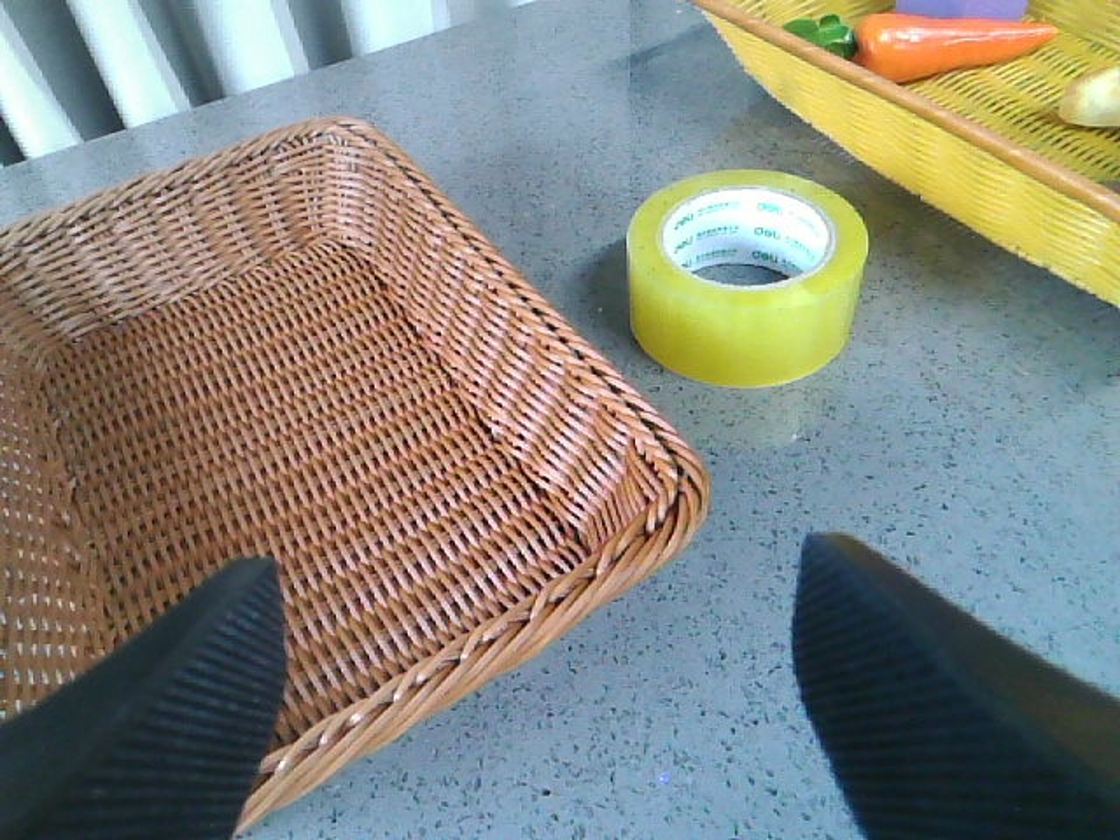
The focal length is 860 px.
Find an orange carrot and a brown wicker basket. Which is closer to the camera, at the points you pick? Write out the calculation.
Orange carrot: at (907, 48), depth ≈ 53.8 cm
Brown wicker basket: at (270, 350), depth ≈ 42.5 cm
Depths: 42.5 < 53.8
Closer to the camera: brown wicker basket
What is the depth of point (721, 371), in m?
0.394
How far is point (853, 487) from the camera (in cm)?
35.2
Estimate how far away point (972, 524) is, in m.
0.335
